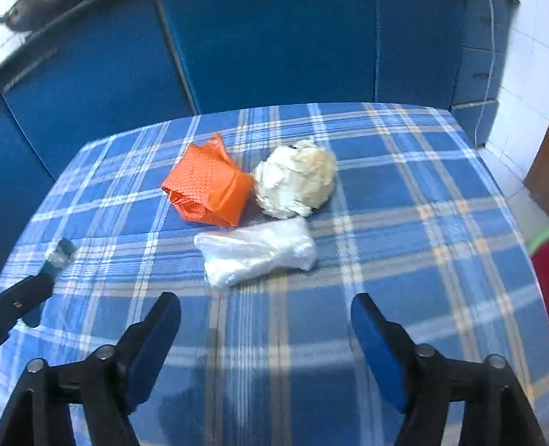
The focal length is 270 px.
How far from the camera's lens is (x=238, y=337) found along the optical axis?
0.150 m

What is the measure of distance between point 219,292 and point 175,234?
69mm

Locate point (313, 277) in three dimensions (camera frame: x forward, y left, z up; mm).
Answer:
(168, -24, -35)

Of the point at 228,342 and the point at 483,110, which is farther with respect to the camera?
the point at 483,110

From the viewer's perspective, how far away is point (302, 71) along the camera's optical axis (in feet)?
1.757

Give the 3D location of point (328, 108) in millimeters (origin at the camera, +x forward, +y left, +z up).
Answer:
(298, -64, 135)

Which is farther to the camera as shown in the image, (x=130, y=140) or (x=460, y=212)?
(x=130, y=140)

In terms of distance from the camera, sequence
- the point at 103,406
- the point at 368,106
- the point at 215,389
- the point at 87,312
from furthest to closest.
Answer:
the point at 368,106
the point at 87,312
the point at 215,389
the point at 103,406

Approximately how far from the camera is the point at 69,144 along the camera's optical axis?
1.457ft

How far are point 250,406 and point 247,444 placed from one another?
23 millimetres

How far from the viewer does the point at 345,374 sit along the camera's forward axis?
0.416 feet

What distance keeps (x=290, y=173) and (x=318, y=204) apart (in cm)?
3.5

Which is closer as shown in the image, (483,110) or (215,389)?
(215,389)

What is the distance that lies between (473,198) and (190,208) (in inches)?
9.11

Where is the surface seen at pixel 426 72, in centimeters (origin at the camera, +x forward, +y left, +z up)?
(63.0, -46.0, 45.2)

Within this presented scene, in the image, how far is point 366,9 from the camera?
0.451 metres

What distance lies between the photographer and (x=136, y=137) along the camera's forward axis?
0.338 metres

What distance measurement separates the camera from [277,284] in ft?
0.554

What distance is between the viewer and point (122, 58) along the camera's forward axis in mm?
379

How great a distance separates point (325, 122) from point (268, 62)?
319 mm

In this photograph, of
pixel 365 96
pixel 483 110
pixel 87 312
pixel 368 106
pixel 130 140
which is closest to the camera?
pixel 87 312

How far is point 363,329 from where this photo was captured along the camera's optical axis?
0.317 ft

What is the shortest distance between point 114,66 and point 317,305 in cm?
52.8
